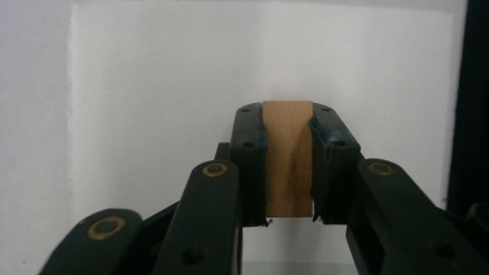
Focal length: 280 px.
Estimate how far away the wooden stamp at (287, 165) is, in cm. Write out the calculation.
True size ≈ 3.8 cm
Opposite edges: (287, 102), (287, 217)
Size in the image = 217 - 102 = 115 px
Depth = focal length · true size / size in the image = 280 · 3.8 / 115 = 9.3 cm
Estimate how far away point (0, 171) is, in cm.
11.4
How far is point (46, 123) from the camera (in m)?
0.113
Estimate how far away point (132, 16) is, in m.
0.110
